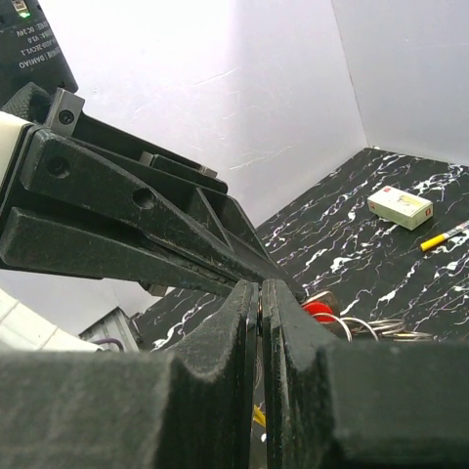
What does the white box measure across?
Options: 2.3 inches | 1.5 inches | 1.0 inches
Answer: 2.3 inches
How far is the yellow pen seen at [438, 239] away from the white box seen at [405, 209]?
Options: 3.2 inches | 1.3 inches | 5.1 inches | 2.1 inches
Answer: 3.2 inches
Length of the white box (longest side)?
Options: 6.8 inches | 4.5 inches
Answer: 4.5 inches
